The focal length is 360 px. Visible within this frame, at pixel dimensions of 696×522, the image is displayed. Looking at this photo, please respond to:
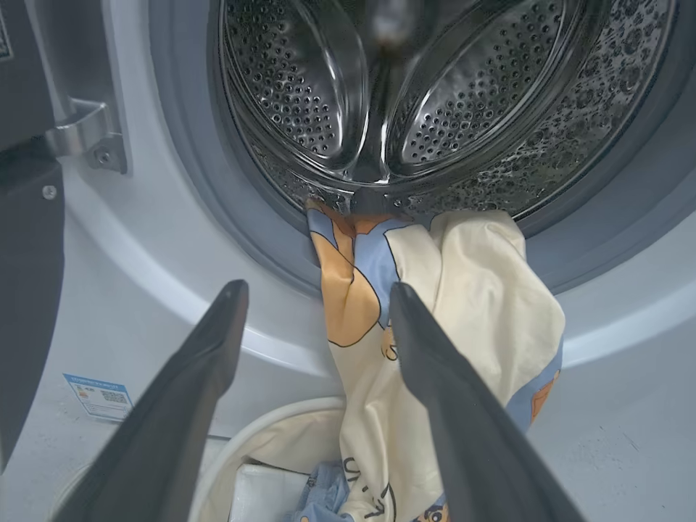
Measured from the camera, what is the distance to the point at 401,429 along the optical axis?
0.28 meters

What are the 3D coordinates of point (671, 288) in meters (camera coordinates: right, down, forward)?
(0.249, 0.022, 0.277)

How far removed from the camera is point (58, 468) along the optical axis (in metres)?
0.42

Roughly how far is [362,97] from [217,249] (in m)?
0.39

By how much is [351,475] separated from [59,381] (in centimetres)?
33.4

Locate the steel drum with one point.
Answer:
(447,88)

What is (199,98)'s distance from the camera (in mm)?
188

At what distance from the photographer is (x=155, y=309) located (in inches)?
11.08

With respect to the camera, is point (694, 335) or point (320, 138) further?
point (320, 138)

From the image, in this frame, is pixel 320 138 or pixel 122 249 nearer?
pixel 122 249

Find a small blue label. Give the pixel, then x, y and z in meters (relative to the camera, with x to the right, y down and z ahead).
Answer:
[98, 395], at (-0.287, 0.156, 0.398)

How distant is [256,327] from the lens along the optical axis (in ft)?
1.07

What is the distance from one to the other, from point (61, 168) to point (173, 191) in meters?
0.07

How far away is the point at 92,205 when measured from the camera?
0.23 metres

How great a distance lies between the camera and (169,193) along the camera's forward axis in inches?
9.02

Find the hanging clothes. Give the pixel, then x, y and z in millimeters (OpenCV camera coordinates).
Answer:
(477, 289), at (99, 22, 279)

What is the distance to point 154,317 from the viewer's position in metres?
0.29

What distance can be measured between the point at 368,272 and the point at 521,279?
0.370 feet

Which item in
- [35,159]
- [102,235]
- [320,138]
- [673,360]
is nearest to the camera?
[35,159]

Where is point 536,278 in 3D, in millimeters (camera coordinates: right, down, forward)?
(140, 13, 271)
